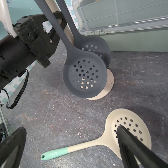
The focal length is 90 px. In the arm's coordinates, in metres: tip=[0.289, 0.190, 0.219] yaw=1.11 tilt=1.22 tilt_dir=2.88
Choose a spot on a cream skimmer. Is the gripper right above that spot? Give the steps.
Cream skimmer: at (109, 135)
Spot straight below the gripper: (111, 154)
Offset right in the picture ≈ 0.008 m (as if seen from straight overhead; perspective puts the point's pixel left of the landing spot)
Offset up in the picture ≈ 0.038 m
Picture right, in the arm's axes = (cos(yaw), sin(yaw)) = (cos(1.11), sin(1.11)) = (0.445, 0.896)
Picture up, in the arm's axes = (-sin(yaw), cos(yaw)) = (-0.896, 0.445)
Move = offset right × picture right + offset up × picture up = 0.008 × (0.445, 0.896) + 0.038 × (-0.896, 0.445) = (-0.030, 0.024) m
New position = tip + move = (0.289, 0.190) + (-0.030, 0.024) = (0.259, 0.214) m
Distance to move = √((-0.030)² + 0.024²) = 0.038 m
Lined up (within 0.02 m)? 0.038 ≥ 0.02, so no
